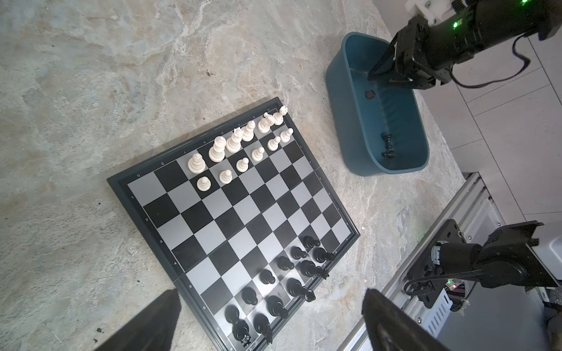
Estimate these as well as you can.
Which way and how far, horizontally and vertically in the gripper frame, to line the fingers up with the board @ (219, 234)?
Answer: Left 6.1 centimetres; down 6.9 centimetres
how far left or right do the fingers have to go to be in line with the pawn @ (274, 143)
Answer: Right 0.7 centimetres
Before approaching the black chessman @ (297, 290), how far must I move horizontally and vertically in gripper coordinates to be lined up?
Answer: Right 3.6 centimetres; down 13.8 centimetres
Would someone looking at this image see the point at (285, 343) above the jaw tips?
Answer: No
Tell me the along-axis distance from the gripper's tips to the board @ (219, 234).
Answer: About 13.0 centimetres
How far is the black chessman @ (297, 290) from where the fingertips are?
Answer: About 17.9 centimetres
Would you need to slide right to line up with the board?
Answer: No
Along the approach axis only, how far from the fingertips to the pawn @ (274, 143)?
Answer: About 21.9 centimetres
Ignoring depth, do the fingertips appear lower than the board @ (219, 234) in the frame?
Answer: Yes
